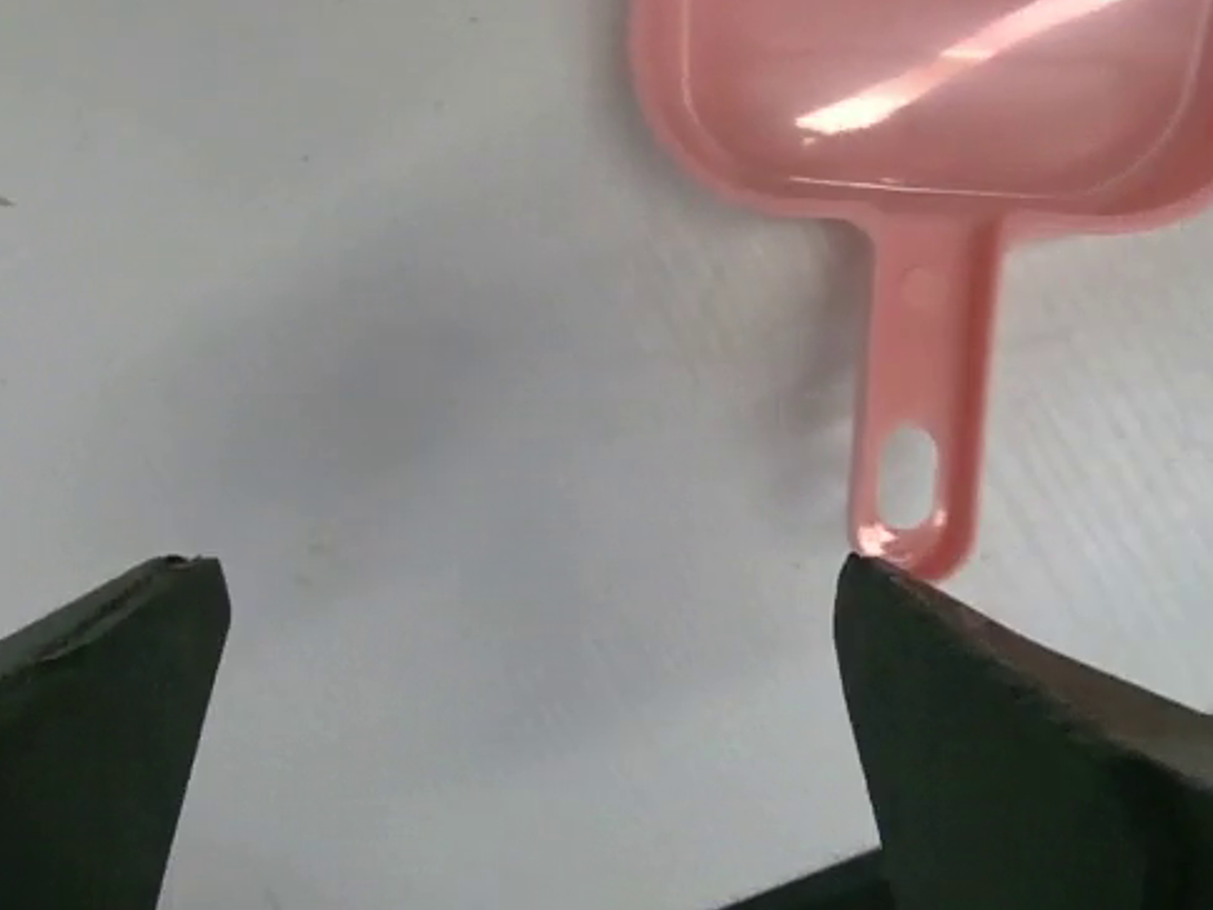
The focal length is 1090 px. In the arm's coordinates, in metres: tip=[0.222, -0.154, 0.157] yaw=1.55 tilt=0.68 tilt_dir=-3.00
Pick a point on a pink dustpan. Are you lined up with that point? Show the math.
Pink dustpan: at (973, 36)
Going straight down, the gripper lands at: (618, 423)
Gap right in the image: about 0.082 m
Gap up in the image: about 0.095 m
Image right, in the arm's axes = (cos(yaw), sin(yaw)) = (cos(1.55), sin(1.55)) = (0.021, 1.000)
Image up, in the arm's axes = (-sin(yaw), cos(yaw)) = (-1.000, 0.021)
Move = gap right * image right + gap up * image up = 0.082 * (0.021, 1.000) + 0.095 * (-1.000, 0.021) = (-0.093, 0.084) m
Goal = tip + move = (0.222, -0.154) + (-0.093, 0.084) = (0.129, -0.070) m
Length of the move = sqrt((-0.093)^2 + 0.084^2) = 0.125 m
Lined up (within 0.02 m)? 0.125 >= 0.02, so no
